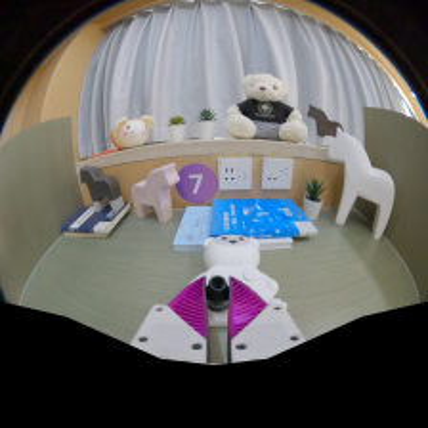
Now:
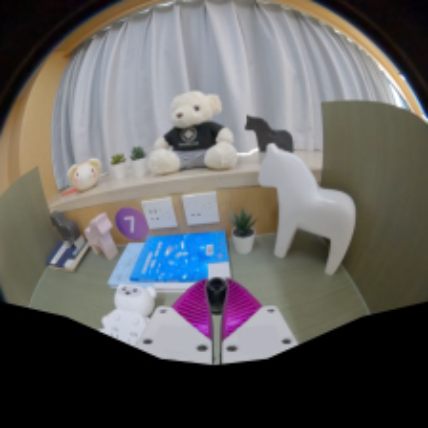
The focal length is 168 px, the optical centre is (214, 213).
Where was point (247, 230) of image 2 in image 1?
[315, 198]
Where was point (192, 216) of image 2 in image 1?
[267, 180]
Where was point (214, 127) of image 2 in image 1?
[286, 107]
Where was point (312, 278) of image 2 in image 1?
[366, 240]
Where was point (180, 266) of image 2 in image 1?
[268, 223]
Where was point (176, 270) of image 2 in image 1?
[266, 226]
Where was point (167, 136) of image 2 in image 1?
[241, 106]
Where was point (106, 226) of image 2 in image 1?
[173, 177]
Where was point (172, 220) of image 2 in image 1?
[248, 182]
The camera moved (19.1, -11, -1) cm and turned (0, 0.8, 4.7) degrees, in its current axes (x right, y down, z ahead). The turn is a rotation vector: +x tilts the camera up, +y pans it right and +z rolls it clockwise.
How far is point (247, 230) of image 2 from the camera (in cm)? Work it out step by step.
Match in image 1: (315, 198)
Lens distortion: too large to triangulate
Estimated depth ~ 41.7 cm
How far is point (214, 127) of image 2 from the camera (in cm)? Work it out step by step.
Match in image 1: (286, 107)
Lens distortion: too large to triangulate
Estimated depth ~ 42.0 cm
